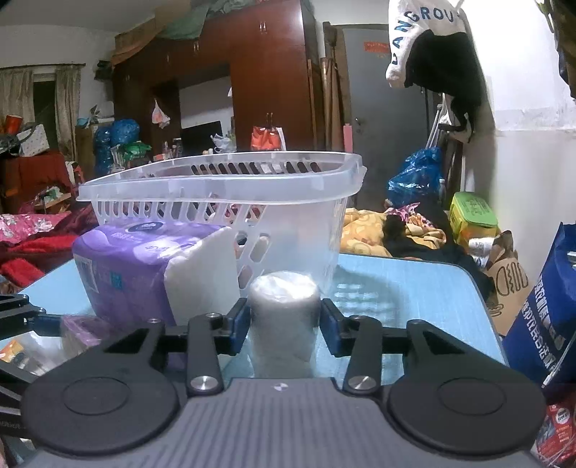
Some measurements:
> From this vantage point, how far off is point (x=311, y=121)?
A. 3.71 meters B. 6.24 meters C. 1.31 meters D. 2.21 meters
D
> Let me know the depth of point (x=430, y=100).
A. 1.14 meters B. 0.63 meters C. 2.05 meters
C
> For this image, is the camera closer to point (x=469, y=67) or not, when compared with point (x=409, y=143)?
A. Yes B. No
A
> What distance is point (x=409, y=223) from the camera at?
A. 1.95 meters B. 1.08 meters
B
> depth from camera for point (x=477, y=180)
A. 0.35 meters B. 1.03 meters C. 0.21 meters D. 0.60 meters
B
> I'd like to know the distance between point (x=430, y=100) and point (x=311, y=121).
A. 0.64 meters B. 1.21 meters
B
